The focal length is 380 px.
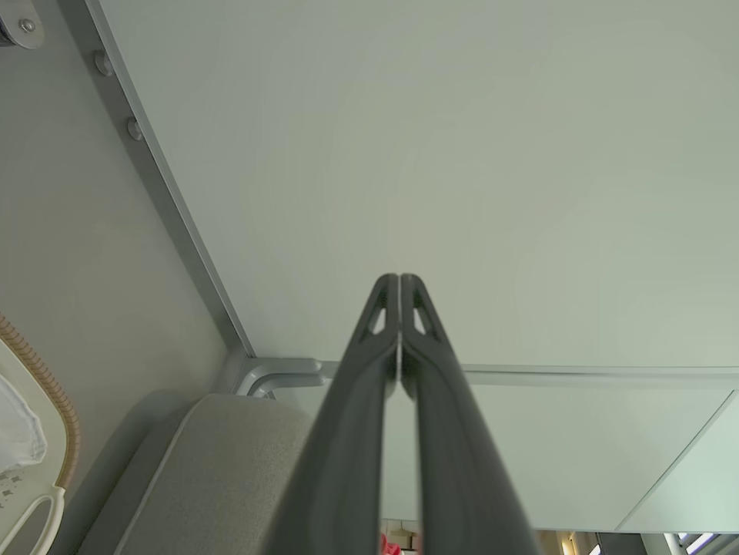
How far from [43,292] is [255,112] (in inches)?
14.60

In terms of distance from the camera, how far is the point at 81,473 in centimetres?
54.9

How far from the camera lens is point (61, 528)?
0.513 meters

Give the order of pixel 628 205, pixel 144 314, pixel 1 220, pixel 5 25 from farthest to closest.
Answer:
pixel 144 314, pixel 628 205, pixel 1 220, pixel 5 25

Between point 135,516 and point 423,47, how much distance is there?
2.424 feet

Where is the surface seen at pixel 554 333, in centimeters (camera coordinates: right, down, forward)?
(37.0, 11.1, 73.2)

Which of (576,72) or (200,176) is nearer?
(576,72)

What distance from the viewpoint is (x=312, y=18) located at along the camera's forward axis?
1.497 feet

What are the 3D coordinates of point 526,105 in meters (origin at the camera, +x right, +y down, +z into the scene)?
(0.209, -0.230, 0.480)

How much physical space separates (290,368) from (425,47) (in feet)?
2.405

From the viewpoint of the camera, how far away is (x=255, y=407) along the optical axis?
26.69 inches

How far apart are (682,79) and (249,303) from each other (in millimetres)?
793

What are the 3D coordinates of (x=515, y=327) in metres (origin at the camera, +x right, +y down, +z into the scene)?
(0.293, 0.101, 0.740)

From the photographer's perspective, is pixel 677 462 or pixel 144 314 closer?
pixel 144 314

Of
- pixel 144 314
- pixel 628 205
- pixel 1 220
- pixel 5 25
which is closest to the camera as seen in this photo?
pixel 5 25

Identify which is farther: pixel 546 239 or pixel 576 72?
pixel 546 239

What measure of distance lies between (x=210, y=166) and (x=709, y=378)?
1.037 metres

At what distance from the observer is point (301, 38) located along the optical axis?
473mm

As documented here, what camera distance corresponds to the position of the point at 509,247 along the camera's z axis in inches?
24.57

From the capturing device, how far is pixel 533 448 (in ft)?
3.177

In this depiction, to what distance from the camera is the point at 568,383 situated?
2.625ft

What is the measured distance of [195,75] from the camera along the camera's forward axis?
0.520 metres

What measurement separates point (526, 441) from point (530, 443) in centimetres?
1.4
